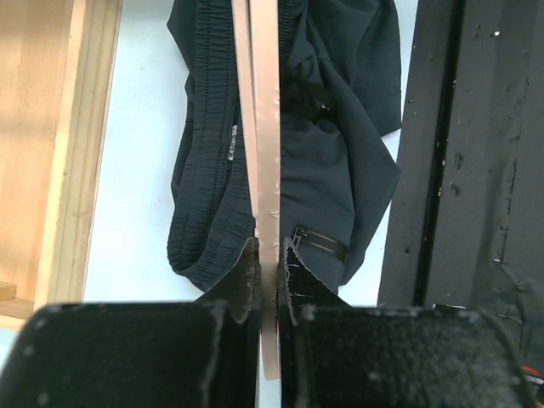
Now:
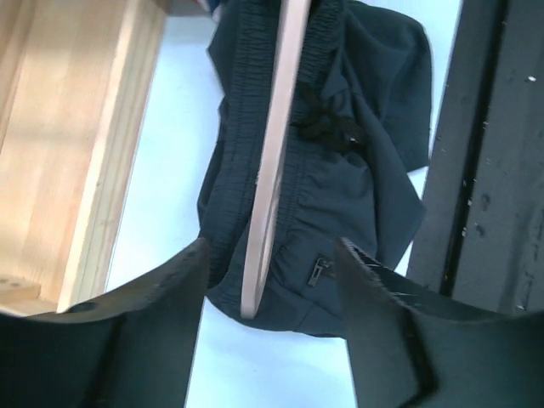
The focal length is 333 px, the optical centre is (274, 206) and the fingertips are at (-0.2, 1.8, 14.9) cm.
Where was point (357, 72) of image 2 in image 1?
[323, 37]
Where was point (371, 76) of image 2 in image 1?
[337, 41]
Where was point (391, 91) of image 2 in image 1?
[359, 55]
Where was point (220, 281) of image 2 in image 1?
[197, 260]
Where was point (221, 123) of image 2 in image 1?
[189, 101]
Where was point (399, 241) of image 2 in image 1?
[376, 206]
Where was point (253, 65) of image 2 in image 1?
[216, 35]
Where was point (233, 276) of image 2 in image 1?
[211, 253]
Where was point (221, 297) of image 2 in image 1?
[200, 276]
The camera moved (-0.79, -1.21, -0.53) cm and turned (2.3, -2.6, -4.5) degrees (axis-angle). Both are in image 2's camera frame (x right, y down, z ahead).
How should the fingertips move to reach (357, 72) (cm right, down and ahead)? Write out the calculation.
In image 1: (323, 37)
Lens distortion: small
Corrected for the turn = (323, 37) rotated by (-2.3, 2.6, 4.5) degrees = (350, 57)
Disparity in y = 57 - 72 = -15 px
Pixels from centre = 57 - 206 = -149 px
Depth = (focal length * move down - pixels from centre * move ahead) / disparity = (333 * (-1.21) - (-149) * (-0.53)) / (-15) = (-402.93 - 78.97) / (-15) = -481.9 / (-15) = 32.1 cm
Right of the camera = (x - centre x) * depth / focal length = (357 - 274) * 32.1 / 333 = 8.0 cm
Down from the camera = (y - centre y) * depth / focal length = (72 - 206) * 32.1 / 333 = -12.9 cm
From the fingertips = (right, down, depth) - fingertips = (8.0, -12.9, 32.1) - (-0.2, 1.8, 14.9) = (8.2, -14.7, 17.2) cm
Between the fingers? no
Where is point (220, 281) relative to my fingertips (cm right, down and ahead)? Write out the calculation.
In image 1: (197, 260)
Lens distortion: small
Corrected for the turn = (197, 260) rotated by (-2.3, 2.6, 4.5) degrees = (208, 268)
Disparity in y = 268 - 281 = -13 px
Pixels from centre = 268 - 206 = 62 px
Depth = (focal length * move down - pixels from centre * move ahead) / disparity = (333 * (-1.21) - 62 * (-0.53)) / (-13) = (-402.93 - (-32.86)) / (-13) = -370.07 / (-13) = 28.5 cm
Right of the camera = (x - centre x) * depth / focal length = (220 - 274) * 28.5 / 333 = -4.6 cm
Down from the camera = (y - centre y) * depth / focal length = (281 - 206) * 28.5 / 333 = 6.4 cm
From the fingertips = (right, down, depth) - fingertips = (-4.6, 6.4, 28.5) - (-0.2, 1.8, 14.9) = (-4.4, 4.6, 13.6) cm
Between the fingers? no
